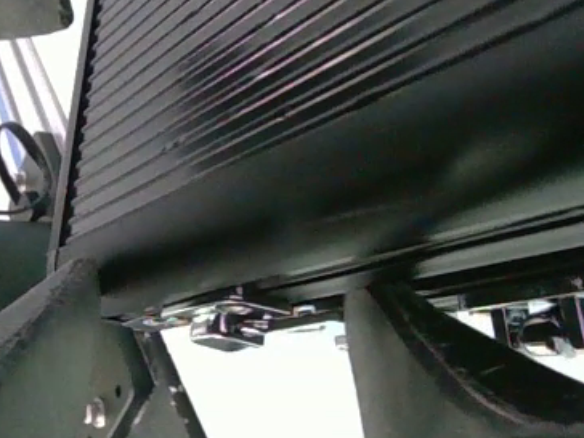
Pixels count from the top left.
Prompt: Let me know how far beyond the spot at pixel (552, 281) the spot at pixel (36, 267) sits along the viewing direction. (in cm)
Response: 21.5 centimetres.

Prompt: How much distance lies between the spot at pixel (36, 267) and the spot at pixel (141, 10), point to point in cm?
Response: 20.5 centimetres.

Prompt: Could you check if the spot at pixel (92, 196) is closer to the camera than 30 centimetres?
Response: Yes.

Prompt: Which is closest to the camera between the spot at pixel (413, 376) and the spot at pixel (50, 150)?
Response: The spot at pixel (413, 376).

